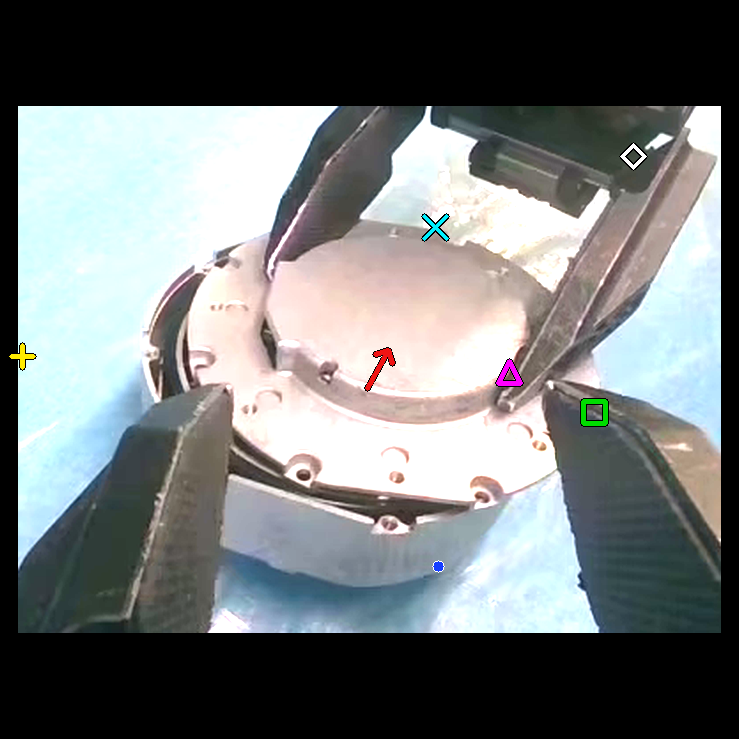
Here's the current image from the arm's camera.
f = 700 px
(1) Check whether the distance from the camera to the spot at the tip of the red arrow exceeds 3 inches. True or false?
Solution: True
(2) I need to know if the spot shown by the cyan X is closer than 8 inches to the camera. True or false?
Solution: False
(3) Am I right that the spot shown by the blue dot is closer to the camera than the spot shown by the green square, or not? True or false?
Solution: False
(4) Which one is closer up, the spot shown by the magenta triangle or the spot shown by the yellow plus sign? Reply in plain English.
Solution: The spot shown by the magenta triangle is closer.
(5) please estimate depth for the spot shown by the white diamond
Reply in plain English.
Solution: The camera is 6.5 inches from the spot shown by the white diamond.
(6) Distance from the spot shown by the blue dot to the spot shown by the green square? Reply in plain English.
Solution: Estimated: 2.8 inches.
